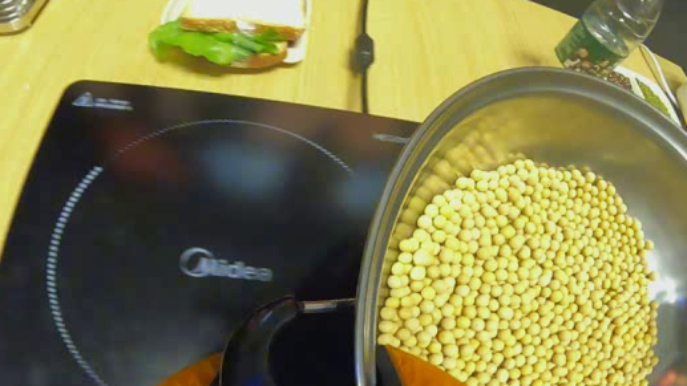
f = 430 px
(1) Distance of the sandwich @ column 233, row 19 relative to the black induction cooktop @ column 146, row 224?
Solution: ~203 millimeters
(2) which one is more distant the sandwich @ column 233, row 19 or the black induction cooktop @ column 146, row 224
Solution: the sandwich
(3) How far away does the spot at pixel column 508, row 293 sit from the point where this was shot?
Solution: ~194 millimeters
